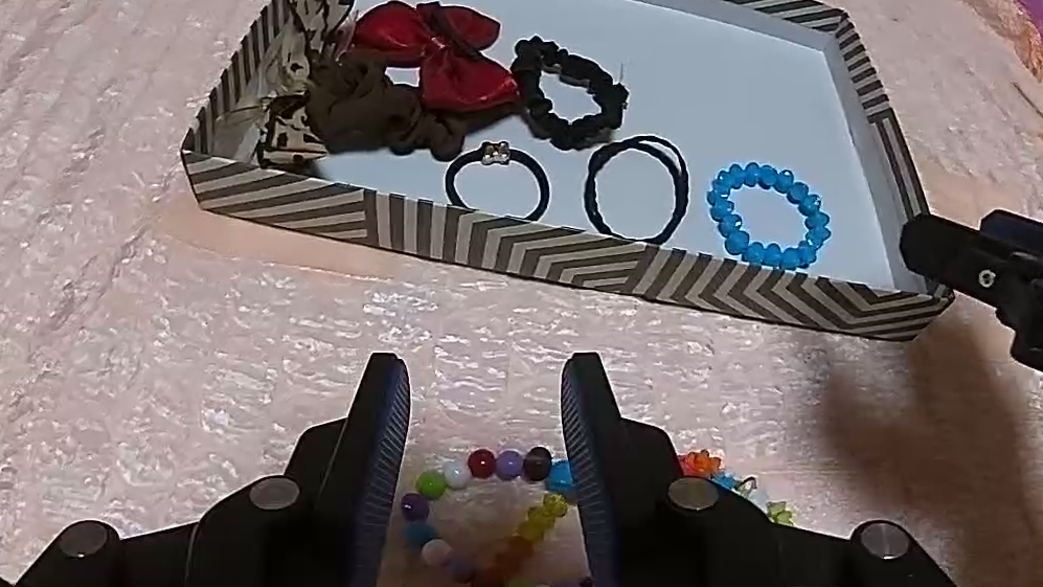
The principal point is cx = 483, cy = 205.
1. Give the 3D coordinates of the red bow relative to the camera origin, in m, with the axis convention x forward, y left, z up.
(0.311, 0.022, 0.082)
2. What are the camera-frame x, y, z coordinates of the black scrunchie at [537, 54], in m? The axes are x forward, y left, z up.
(0.313, -0.024, 0.076)
